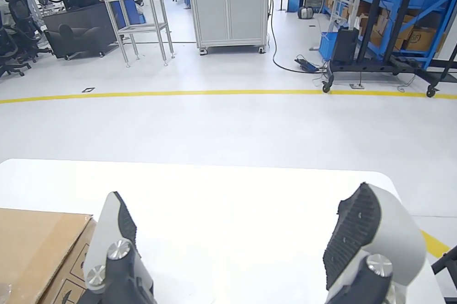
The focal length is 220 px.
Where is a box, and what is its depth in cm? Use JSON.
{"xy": [421, 38], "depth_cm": 217.9}
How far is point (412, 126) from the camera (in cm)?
161.0
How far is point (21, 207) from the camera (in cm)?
47.2
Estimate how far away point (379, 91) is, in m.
2.005
